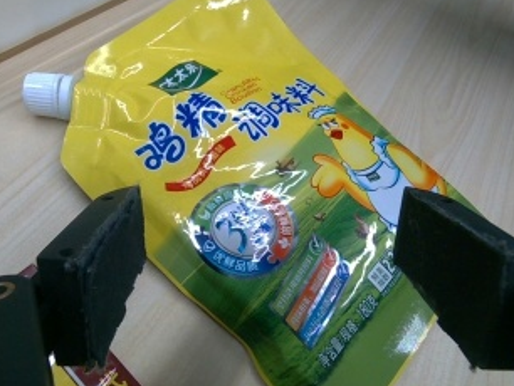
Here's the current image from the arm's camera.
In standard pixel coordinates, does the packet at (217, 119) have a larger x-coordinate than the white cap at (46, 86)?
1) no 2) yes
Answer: 2)
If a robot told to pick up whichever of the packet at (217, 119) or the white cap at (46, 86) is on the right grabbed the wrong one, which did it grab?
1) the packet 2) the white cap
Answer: 2)
